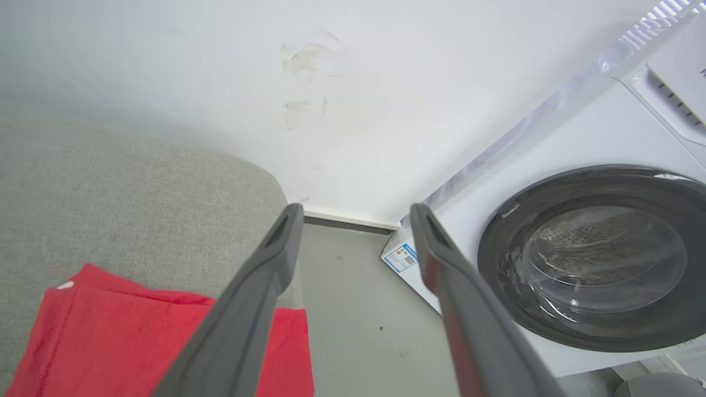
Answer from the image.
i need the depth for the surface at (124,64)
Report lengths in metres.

0.398 metres.

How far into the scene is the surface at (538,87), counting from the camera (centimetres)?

56.2 centimetres.

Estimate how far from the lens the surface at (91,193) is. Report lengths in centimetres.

22.5 centimetres.

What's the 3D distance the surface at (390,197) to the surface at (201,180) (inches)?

22.2 inches.

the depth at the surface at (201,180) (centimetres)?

29.9 centimetres.

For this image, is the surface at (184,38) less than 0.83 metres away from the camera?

Yes.

